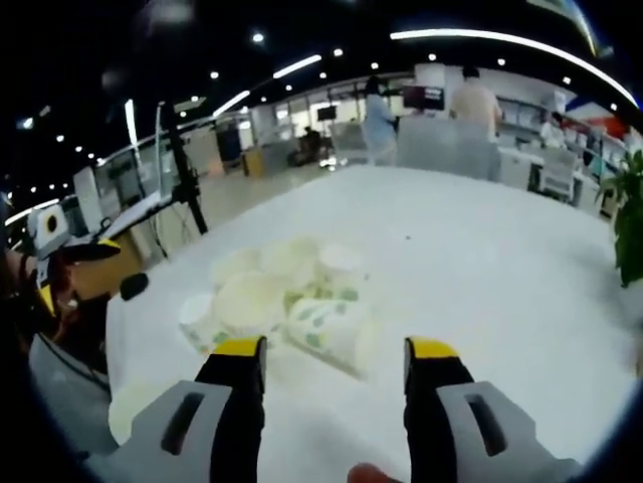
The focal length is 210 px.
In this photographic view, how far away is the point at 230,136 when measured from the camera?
4919mm

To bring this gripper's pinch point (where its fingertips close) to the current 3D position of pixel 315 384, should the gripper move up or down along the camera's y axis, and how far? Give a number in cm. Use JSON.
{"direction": "down", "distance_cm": 8.7}

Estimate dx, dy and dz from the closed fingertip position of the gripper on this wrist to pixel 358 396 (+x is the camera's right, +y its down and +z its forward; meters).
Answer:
(0.014, 0.091, 0.039)

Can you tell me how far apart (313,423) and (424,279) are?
0.243m

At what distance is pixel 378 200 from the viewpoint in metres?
0.583

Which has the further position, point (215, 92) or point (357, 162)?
point (215, 92)

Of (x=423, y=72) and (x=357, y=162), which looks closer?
(x=357, y=162)

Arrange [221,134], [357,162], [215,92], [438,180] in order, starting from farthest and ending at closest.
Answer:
[221,134] > [215,92] > [357,162] > [438,180]

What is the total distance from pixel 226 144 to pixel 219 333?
624.5cm

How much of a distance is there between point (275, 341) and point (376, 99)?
2.430 metres

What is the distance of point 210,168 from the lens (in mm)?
4940

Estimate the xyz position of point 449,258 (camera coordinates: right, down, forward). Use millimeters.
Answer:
(201, 23, 327)

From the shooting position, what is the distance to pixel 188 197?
0.576m

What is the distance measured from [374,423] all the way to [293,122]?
6.297m

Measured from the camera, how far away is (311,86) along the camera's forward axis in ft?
15.491

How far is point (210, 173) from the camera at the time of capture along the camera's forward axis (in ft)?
16.369

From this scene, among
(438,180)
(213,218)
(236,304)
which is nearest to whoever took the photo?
(236,304)

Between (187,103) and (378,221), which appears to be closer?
(378,221)

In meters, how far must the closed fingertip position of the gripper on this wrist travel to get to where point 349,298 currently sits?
0.104

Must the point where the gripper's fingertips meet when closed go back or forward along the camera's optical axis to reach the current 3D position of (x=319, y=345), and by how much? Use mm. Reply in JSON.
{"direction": "forward", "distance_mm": 58}

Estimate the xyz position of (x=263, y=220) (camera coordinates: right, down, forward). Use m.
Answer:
(-0.189, -0.066, 0.565)

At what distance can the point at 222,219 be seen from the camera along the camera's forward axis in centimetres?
298.7

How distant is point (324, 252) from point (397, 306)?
0.120 m

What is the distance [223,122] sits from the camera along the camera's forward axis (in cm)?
467.6

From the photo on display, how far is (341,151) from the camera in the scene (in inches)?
81.26

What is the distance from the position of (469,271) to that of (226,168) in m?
6.217

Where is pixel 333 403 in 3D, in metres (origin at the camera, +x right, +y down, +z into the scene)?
(0.001, 0.152, 0.164)
